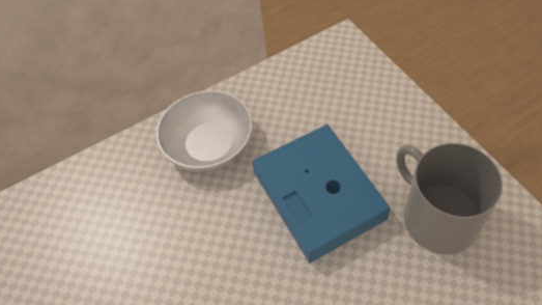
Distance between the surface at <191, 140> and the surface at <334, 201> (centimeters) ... 19.7 cm
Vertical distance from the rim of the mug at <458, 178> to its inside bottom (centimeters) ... 8.3 cm
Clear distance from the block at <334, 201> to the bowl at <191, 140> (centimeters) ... 1.7 cm
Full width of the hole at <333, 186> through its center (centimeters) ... 1.7 cm
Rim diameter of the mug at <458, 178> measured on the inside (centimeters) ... 8.1 cm
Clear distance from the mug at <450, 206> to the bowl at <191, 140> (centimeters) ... 16.7 cm
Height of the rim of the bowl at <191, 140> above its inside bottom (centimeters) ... 2.9 cm
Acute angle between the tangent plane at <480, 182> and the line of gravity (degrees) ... 0 degrees
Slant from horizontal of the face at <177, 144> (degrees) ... 29 degrees
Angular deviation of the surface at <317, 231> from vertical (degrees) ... 90 degrees
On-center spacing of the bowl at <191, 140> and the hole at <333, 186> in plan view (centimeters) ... 16.7 cm
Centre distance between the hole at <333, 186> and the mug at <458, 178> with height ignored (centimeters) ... 12.2 cm
